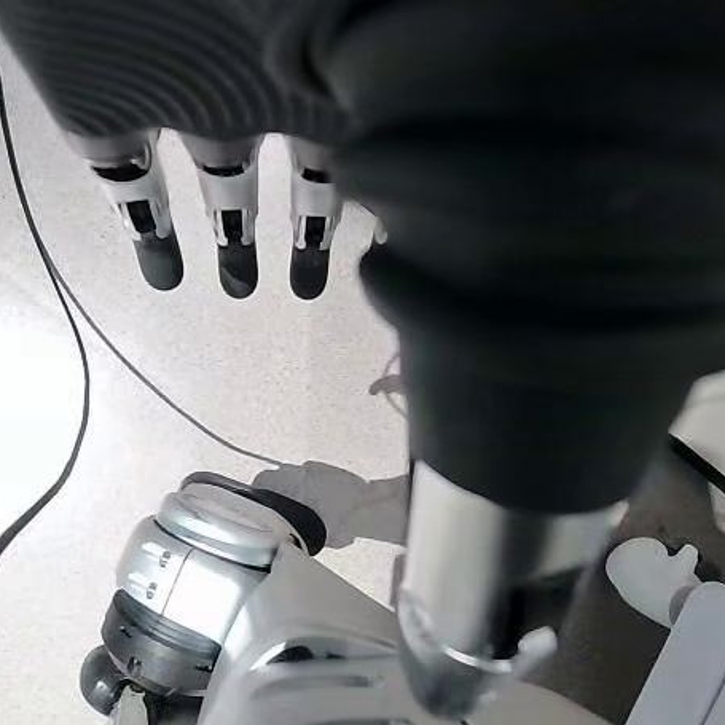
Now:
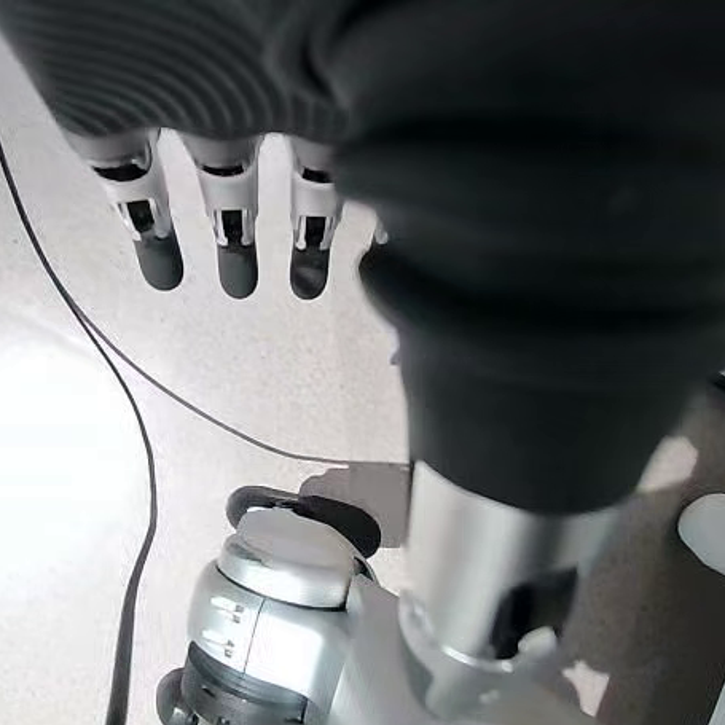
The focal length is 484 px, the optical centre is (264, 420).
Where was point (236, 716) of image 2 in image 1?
[148, 657]
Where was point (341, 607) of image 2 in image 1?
[266, 568]
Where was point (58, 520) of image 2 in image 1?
[4, 479]
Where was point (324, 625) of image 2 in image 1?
[244, 578]
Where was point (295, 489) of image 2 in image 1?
[248, 481]
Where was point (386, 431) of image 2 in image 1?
[345, 436]
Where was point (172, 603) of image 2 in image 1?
[110, 577]
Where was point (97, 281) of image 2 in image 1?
[81, 248]
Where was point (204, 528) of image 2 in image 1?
[153, 507]
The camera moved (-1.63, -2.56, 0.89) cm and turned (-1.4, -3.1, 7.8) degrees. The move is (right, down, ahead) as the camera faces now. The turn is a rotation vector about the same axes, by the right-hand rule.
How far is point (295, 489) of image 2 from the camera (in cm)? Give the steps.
Same point in image 1: (248, 481)
Lens distortion: small
Corrected for the turn = (248, 481) rotated by (1.4, 3.1, -7.8) degrees = (282, 469)
Disparity in y = 469 - 489 = -20 px
Pixels from centre = 469 - 420 = 49 px
Depth = (focal length × move down - pixels from centre × move ahead) / disparity = (484 × (-2.56) - 49 × 0.89) / (-20) = (-1239.04 - 43.61) / (-20) = -1282.65 / (-20) = 64.1 cm
